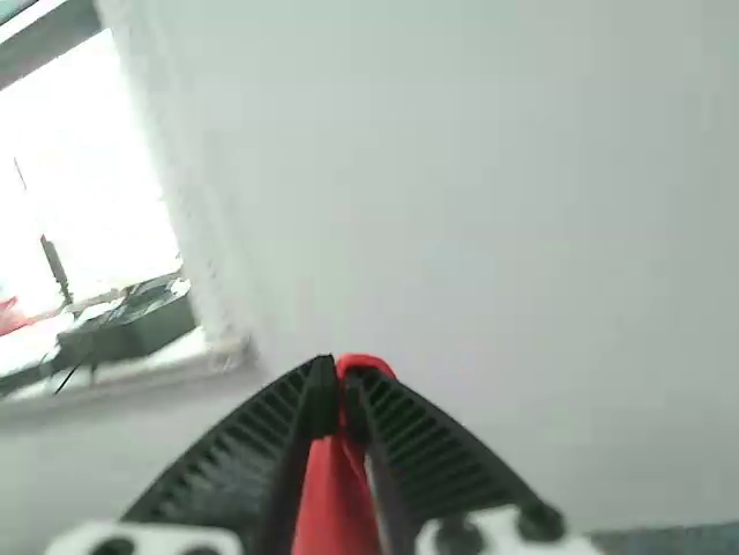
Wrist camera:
How far back from the lens is the spot at pixel (703,194)? Reply in plain English.
The spot at pixel (703,194) sits about 43.7 centimeters away.
What's the camera's distance to the spot at pixel (525,226)? Reply in plain English.
49.4 centimeters.
How much extra depth does the spot at pixel (531,461) have over the spot at pixel (629,47)? Reply in plain English.
Around 10.9 centimeters, I think.
How far is the spot at pixel (531,461) to the spot at pixel (543,126)? Reply in plain English.
approx 33.3 centimeters
Is the spot at pixel (543,126) located more distant from the camera compared to the spot at pixel (277,150)? Answer yes or no.
No.
Please give distance of the spot at pixel (629,47) from the spot at pixel (381,347). Reply in plain English.
Looks like 36.2 centimeters.
Need depth of the spot at pixel (381,347) from the camera. Reply in plain English.
I'd estimate 57.3 centimeters.
How much distance lies between the spot at pixel (525,226) and the spot at pixel (277,150), point to point? Reply in plain English.
Roughly 26.5 centimeters.
